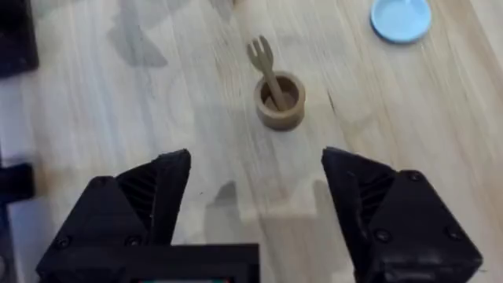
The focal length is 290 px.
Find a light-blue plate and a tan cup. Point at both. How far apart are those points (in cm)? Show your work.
Light-blue plate: at (401, 18), depth ≈ 39.1 cm
Tan cup: at (280, 101), depth ≈ 34.5 cm
Offset across the image ≈ 20.6 cm
Depth offset = 39.1 - 34.5 = 4.6 cm
Straight-line distance = √(offset across the image² + depth offset²) = √(20.6² + 4.6²) = 21.1 cm
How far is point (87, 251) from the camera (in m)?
0.12
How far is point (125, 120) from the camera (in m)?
0.39
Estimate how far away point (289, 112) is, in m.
0.32
